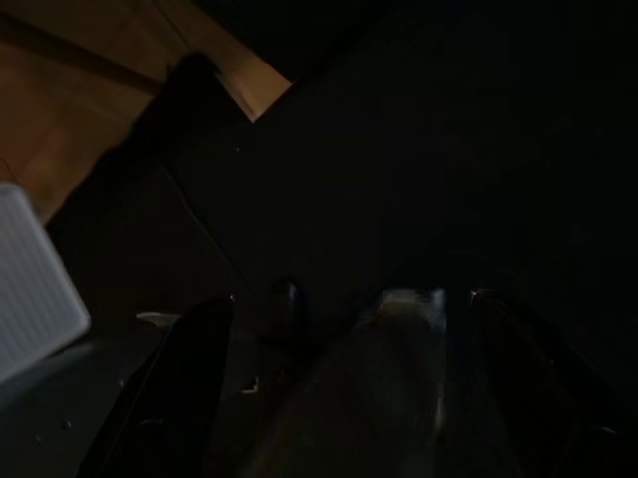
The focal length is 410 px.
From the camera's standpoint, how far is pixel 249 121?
0.703m

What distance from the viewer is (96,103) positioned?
83.1 centimetres

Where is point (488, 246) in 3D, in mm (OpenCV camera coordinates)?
(237, 16, 562)

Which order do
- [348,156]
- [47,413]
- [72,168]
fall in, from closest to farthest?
[47,413]
[348,156]
[72,168]

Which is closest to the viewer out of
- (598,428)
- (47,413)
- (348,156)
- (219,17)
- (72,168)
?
(598,428)

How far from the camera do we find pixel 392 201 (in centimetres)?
61.3

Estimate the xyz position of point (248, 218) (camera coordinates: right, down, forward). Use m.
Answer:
(-0.121, -0.028, 0.698)

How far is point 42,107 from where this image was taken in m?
0.842

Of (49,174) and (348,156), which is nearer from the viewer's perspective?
(348,156)

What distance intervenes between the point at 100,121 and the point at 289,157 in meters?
0.467

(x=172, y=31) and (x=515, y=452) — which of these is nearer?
(x=515, y=452)

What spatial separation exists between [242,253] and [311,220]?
0.452 feet

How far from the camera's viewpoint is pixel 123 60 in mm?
767

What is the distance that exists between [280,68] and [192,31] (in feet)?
0.882

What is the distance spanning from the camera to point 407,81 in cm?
60.3

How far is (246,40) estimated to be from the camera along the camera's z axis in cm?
51.6

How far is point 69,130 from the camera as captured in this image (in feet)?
2.785

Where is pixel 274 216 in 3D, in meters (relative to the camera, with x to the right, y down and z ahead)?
(-0.075, -0.030, 0.680)

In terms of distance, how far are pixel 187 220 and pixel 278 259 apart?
0.664 ft

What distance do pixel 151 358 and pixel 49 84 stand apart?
969 mm

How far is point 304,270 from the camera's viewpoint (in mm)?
656

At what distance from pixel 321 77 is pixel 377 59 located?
93mm

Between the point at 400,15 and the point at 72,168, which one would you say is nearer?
the point at 400,15
